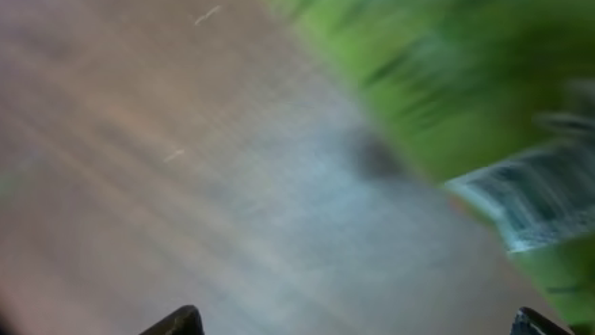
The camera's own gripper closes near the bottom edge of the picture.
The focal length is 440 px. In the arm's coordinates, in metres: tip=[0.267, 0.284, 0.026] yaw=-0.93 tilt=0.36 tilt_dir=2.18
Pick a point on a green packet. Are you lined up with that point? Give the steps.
Green packet: at (569, 83)
Spot straight below the gripper: (398, 245)
Gap right in the image: about 0.035 m
Gap up in the image: about 0.051 m
Image right, in the arm's axes = (cos(yaw), sin(yaw)) = (cos(-0.93), sin(-0.93)) = (0.598, -0.802)
Image up, in the arm's axes = (-sin(yaw), cos(yaw)) = (0.802, 0.598)
Move = gap right * image right + gap up * image up = 0.035 * (0.598, -0.802) + 0.051 * (0.802, 0.598) = (0.062, 0.002) m
New position = tip + move = (0.267, 0.284) + (0.062, 0.002) = (0.329, 0.286) m
Length of the move = sqrt(0.062^2 + 0.002^2) = 0.062 m
Lined up (within 0.02 m)? 0.062 >= 0.02, so no
